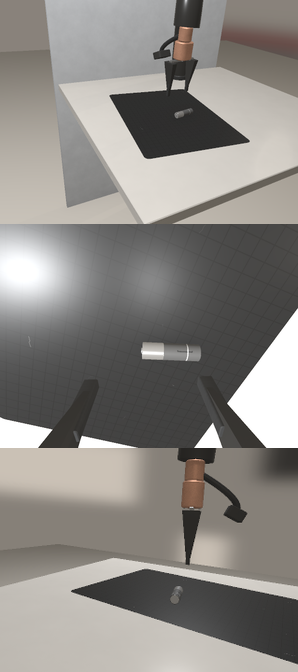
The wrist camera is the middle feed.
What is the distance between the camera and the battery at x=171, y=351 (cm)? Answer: Approximately 18.9 centimeters
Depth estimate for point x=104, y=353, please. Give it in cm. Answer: Approximately 21.1 centimeters
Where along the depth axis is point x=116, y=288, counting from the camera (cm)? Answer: Approximately 17.8 centimeters
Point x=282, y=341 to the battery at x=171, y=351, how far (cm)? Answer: Approximately 14.9 centimeters
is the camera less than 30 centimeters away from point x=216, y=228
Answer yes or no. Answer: Yes
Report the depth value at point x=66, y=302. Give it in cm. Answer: Approximately 18.4 centimeters
